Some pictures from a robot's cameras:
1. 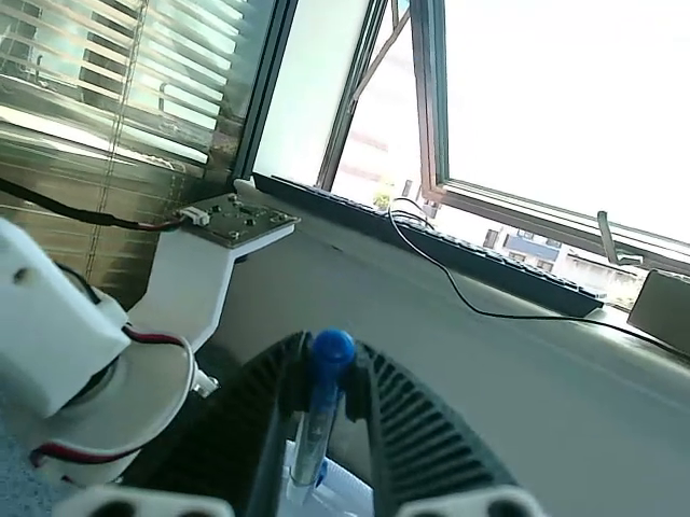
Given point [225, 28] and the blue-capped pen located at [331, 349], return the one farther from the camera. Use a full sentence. Comparing the blue-capped pen located at [331, 349] and point [225, 28], the more distant object is point [225, 28].
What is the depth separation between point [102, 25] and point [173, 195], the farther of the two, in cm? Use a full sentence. The offset in depth of point [173, 195] relative to point [102, 25] is 14.3 cm.
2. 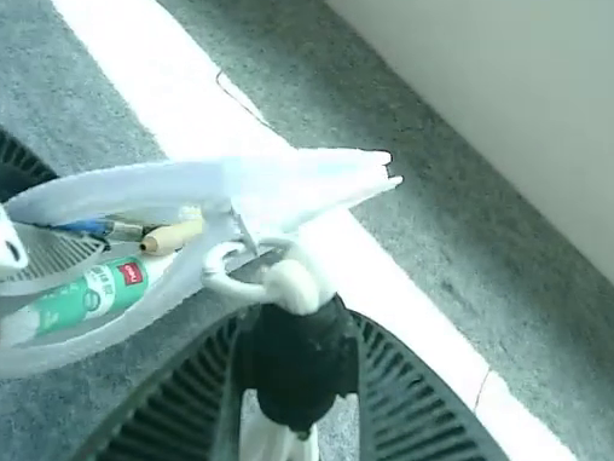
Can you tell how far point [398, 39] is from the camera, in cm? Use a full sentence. Seen from the camera, point [398, 39] lies at a depth of 47.7 cm.
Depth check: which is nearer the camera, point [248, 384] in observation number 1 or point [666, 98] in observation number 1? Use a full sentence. The nearer to the camera, of point [248, 384] in observation number 1 and point [666, 98] in observation number 1, is point [248, 384] in observation number 1.
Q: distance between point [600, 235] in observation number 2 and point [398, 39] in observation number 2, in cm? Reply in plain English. Straight-line distance, point [600, 235] in observation number 2 to point [398, 39] in observation number 2: 23.7 cm.
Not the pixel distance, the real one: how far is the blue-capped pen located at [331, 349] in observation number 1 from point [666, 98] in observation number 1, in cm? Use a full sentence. In the real scene, the blue-capped pen located at [331, 349] in observation number 1 and point [666, 98] in observation number 1 are separated by 71.1 cm, point to point.
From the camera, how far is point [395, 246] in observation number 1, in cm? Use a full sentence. Point [395, 246] in observation number 1 is at a depth of 51.4 cm.
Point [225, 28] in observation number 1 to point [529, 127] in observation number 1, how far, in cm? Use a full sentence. The distance of point [225, 28] in observation number 1 from point [529, 127] in observation number 1 is about 48.8 cm.
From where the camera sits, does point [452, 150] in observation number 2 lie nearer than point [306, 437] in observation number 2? No.
